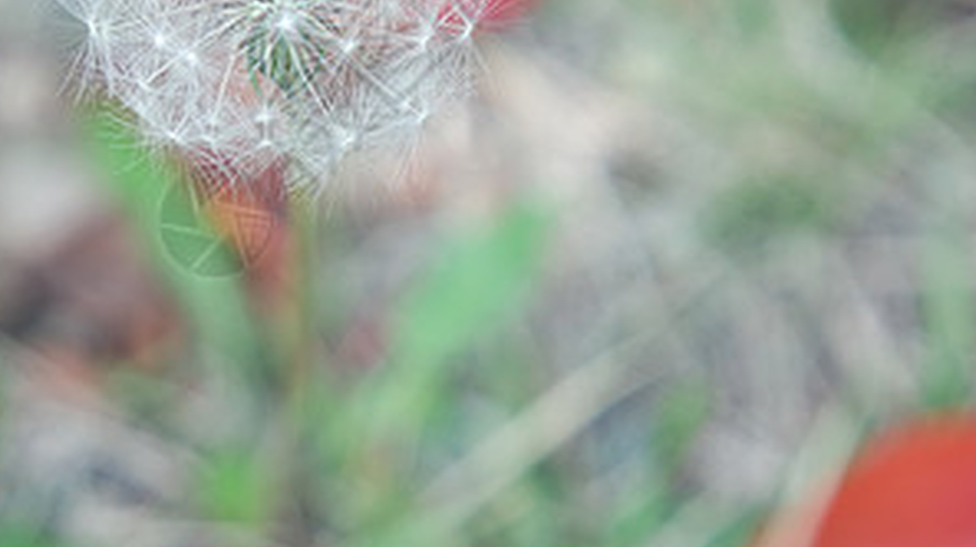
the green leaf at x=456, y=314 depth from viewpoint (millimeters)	346
